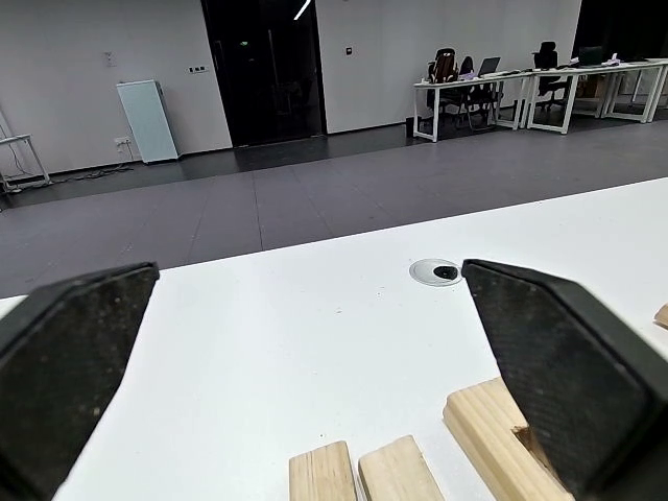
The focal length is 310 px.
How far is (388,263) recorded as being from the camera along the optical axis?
441mm

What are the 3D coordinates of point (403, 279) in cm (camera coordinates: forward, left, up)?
(40.3, -9.4, -2.1)

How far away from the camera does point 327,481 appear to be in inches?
7.39

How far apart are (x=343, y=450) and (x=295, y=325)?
157mm

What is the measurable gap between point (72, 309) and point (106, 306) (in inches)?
0.44

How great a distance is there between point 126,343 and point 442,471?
202mm

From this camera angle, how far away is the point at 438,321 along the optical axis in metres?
0.33

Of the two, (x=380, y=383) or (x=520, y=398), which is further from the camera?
(x=380, y=383)

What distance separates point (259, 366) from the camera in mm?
297

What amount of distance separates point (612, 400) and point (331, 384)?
24.1cm

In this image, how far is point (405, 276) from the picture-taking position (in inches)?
16.14

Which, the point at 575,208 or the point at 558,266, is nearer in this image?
the point at 558,266

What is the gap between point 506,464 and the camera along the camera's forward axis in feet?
0.58

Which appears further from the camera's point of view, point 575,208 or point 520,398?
point 575,208

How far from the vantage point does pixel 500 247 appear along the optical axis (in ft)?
1.48

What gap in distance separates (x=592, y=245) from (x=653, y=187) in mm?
328

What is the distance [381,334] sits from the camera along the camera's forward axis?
1.044 feet

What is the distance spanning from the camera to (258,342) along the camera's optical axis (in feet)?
1.07

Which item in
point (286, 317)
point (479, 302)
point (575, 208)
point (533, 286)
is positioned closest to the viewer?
point (533, 286)

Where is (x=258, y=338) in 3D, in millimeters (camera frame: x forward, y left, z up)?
(332, 75, -80)

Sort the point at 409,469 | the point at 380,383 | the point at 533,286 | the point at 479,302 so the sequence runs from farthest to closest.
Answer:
the point at 380,383
the point at 409,469
the point at 479,302
the point at 533,286

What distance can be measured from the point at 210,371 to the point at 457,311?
0.26 meters

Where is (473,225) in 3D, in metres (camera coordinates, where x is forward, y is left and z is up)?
(0.525, -0.239, 0.061)
